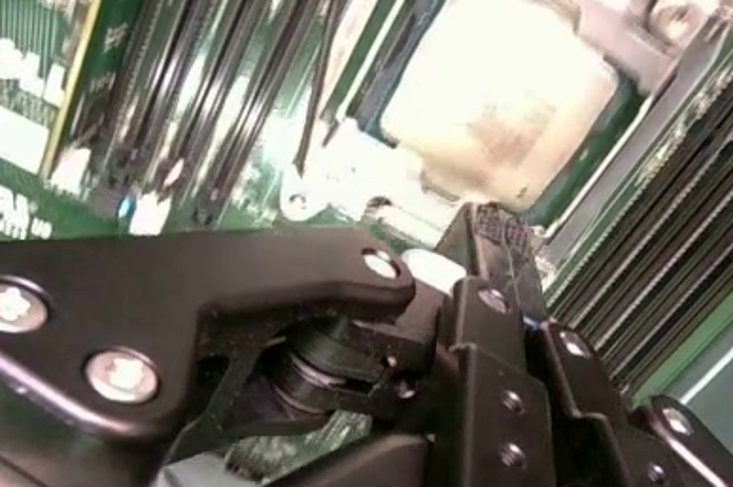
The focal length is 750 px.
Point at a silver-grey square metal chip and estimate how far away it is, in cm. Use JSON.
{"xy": [505, 87], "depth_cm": 16.4}
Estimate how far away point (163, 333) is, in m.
0.080
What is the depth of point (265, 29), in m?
0.163
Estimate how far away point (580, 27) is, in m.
0.157
